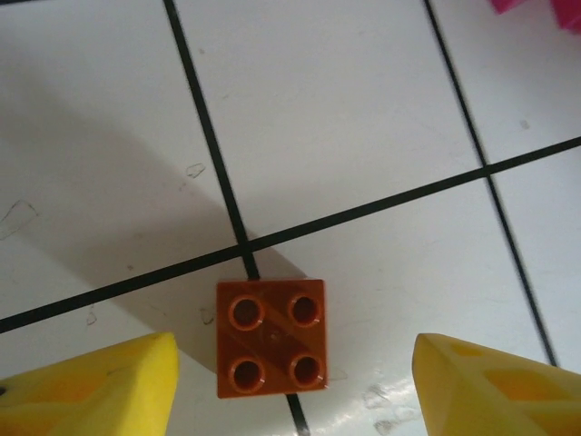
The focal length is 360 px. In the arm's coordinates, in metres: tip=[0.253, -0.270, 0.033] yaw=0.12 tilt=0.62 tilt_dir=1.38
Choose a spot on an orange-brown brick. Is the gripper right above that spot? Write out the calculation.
Orange-brown brick: at (270, 331)
Spot straight below the gripper: (289, 346)
Offset right in the image ~ -0.005 m
Offset up in the image ~ 0.004 m
Image right, in the arm's axes = (cos(yaw), sin(yaw)) = (cos(0.12), sin(0.12)) = (0.993, 0.120)
Image up, in the arm's axes = (-sin(yaw), cos(yaw)) = (-0.120, 0.993)
Move = offset right * image right + offset up * image up = -0.005 * (0.993, 0.120) + 0.004 * (-0.120, 0.993) = (-0.005, 0.003) m
Target = tip + move = (0.253, -0.270) + (-0.005, 0.003) = (0.248, -0.267) m
Length of the move = sqrt((-0.005)**2 + 0.003**2) = 0.006 m
Lined up (within 0.02 m)? 0.006 < 0.02, so yes
